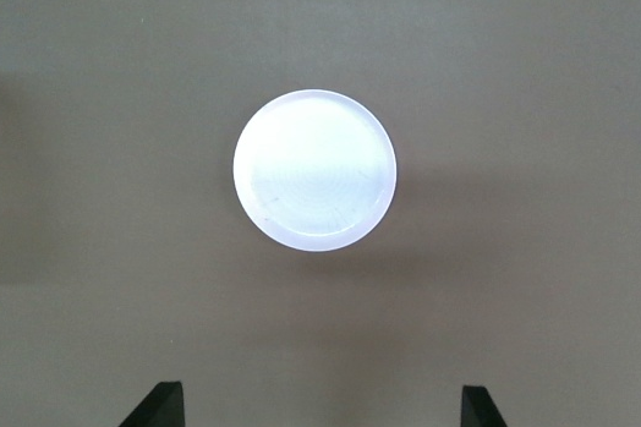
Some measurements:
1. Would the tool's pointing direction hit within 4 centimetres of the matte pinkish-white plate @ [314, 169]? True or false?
false
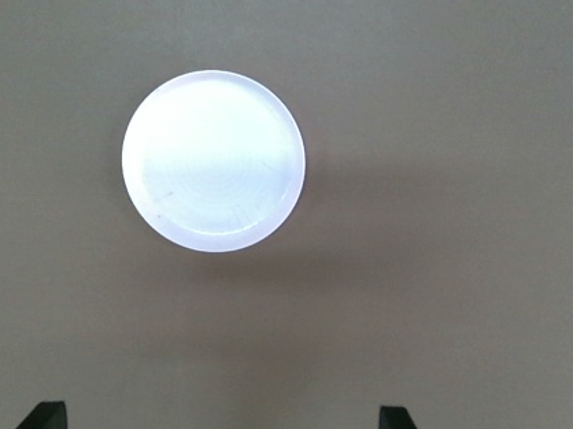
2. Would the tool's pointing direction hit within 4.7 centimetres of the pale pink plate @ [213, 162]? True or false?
false
